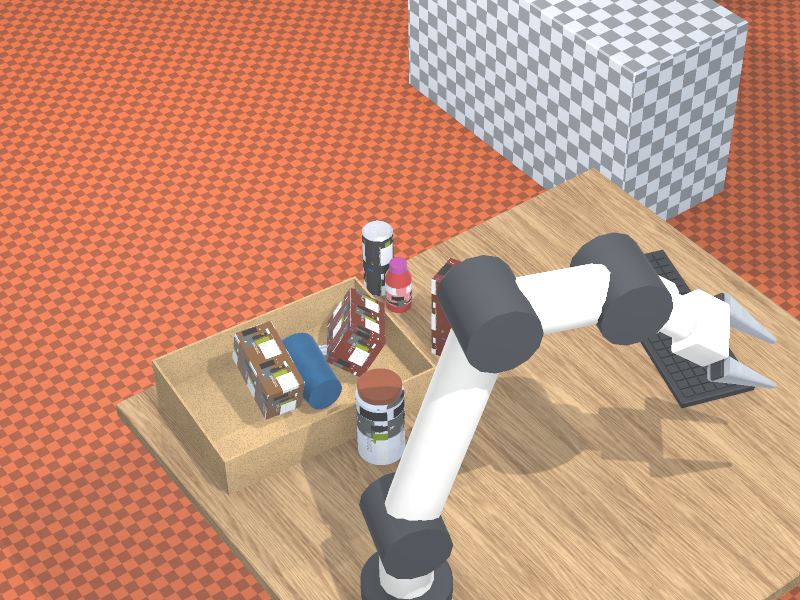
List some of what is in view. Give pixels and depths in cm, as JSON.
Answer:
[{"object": "box", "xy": [356, 332], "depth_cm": 264.9}, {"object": "cup", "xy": [313, 371], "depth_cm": 264.6}]

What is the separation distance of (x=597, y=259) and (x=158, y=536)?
4.872 feet

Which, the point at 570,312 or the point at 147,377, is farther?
the point at 147,377

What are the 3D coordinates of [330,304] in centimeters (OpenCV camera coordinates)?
(-11.8, 0.8, 282.0)

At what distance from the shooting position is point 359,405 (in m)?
2.53

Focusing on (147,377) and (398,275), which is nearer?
(398,275)

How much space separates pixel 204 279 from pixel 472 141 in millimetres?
833

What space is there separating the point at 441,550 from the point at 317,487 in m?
0.34

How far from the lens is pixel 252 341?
261.5 centimetres

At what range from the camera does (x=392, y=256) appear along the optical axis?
2845 millimetres

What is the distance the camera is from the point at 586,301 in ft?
6.94

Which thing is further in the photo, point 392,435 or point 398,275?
point 398,275

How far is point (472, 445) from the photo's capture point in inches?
103.53

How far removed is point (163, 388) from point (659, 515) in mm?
812

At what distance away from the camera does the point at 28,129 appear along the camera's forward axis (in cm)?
435.1

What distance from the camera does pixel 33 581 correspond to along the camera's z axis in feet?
10.69

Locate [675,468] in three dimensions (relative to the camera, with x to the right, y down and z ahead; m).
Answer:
(0.430, 0.263, 2.588)

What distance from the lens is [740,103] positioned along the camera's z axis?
172.86 inches
